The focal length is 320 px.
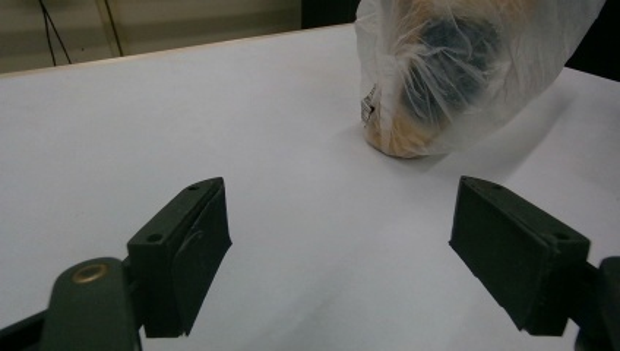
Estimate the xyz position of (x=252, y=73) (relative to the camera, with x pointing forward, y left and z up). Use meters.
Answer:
(0.383, 0.070, 0.123)

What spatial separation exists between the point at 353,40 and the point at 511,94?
336 millimetres

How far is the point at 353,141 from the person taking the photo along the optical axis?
0.286 m

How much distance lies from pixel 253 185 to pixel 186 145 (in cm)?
7.5

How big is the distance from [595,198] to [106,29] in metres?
1.566

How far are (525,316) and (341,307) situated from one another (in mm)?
105

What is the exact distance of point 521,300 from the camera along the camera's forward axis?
7.2 centimetres

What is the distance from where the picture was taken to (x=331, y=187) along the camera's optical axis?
0.235 m

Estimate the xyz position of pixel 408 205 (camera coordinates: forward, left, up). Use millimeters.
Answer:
(227, -70, -21)

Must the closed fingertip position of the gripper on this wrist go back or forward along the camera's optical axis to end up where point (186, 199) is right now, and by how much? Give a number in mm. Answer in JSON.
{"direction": "back", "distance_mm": 28}

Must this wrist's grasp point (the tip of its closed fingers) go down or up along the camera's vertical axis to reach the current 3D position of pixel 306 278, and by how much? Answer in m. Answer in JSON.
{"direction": "down", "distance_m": 0.049}

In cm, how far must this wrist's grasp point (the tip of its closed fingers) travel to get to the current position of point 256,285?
8.5

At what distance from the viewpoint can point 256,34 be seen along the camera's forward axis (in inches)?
70.05

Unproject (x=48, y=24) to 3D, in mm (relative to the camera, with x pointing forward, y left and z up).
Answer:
(1117, 925, 538)

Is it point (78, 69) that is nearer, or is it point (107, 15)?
point (78, 69)

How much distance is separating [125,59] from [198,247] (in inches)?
16.10

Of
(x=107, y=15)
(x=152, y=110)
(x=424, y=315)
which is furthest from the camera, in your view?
(x=107, y=15)

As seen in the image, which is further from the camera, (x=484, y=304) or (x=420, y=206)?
(x=420, y=206)

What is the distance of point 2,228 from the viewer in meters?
0.186

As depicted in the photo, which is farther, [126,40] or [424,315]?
[126,40]

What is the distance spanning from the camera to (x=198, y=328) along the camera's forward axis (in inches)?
5.94

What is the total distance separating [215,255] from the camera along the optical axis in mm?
89

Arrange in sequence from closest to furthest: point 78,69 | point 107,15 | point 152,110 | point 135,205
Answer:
point 135,205, point 152,110, point 78,69, point 107,15

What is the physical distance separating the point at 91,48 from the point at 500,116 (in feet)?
4.922

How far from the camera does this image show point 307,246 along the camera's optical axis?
192mm

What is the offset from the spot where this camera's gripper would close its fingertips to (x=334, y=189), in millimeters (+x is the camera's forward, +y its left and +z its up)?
(120, -8, -3)

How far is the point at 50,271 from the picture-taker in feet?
0.549
